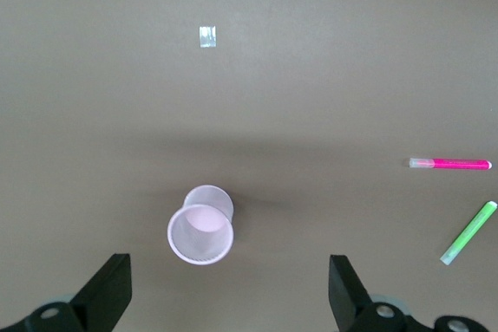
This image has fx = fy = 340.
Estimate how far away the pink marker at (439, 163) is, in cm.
55.1
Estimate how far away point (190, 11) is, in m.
0.506
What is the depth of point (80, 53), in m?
0.517
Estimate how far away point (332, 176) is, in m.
0.551
